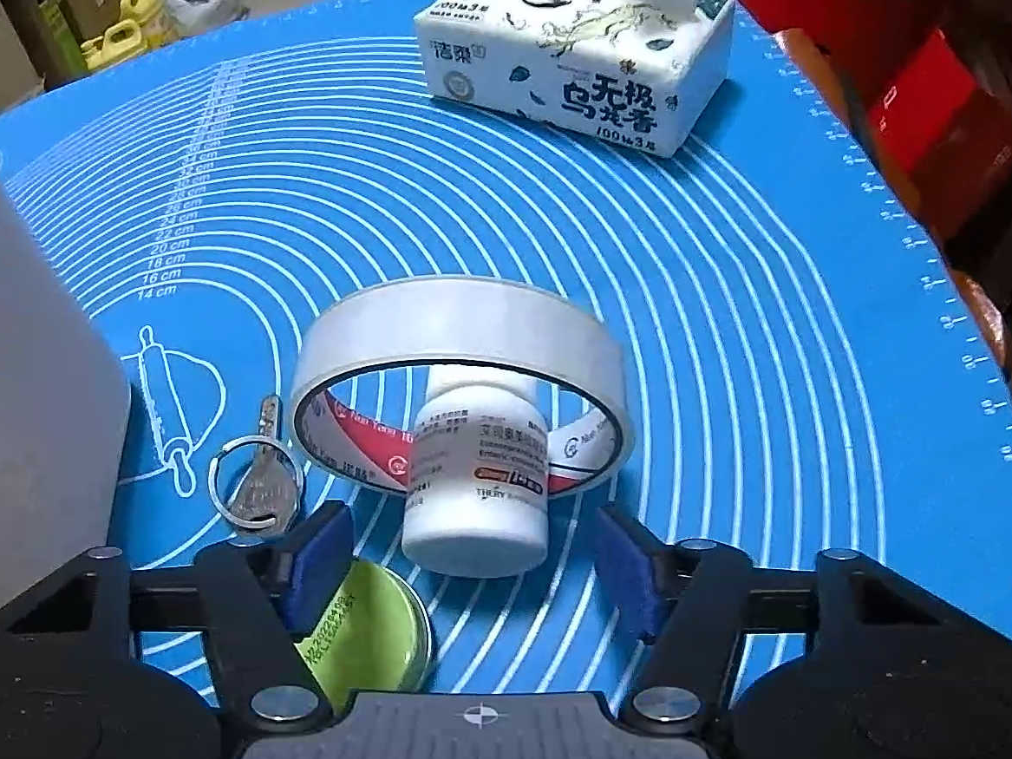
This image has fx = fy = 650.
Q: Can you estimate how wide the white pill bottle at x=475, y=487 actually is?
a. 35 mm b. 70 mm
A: a.
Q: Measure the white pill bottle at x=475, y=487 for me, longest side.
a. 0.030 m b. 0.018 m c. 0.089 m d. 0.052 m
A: d.
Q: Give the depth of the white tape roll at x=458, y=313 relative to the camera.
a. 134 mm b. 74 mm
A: a.
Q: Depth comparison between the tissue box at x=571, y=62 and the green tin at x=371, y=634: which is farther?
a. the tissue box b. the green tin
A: a.
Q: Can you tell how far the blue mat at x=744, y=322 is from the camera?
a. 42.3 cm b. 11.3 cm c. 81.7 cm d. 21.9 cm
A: d.
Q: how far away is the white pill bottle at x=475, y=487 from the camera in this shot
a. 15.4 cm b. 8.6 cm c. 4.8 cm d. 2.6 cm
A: a.
